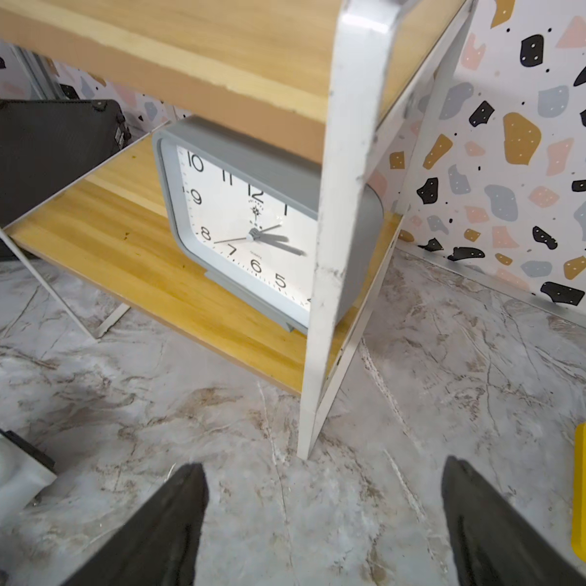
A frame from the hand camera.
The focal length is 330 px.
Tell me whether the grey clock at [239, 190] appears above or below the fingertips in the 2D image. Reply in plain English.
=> In the 2D image, the grey clock at [239, 190] is above the fingertips.
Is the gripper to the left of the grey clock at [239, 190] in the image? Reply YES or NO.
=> NO
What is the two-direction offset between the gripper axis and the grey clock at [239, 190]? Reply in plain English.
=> To line the gripper up with the grey clock at [239, 190] in its own frame, it should move 5.5 centimetres left and 4.9 centimetres up.
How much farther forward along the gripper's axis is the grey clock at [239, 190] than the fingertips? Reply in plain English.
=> Along the tool axis, the grey clock at [239, 190] sits beyond the tool tip by 14.4 centimetres.
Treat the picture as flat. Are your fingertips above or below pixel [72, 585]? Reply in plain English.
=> In the picture, the fingertips are above pixel [72, 585].
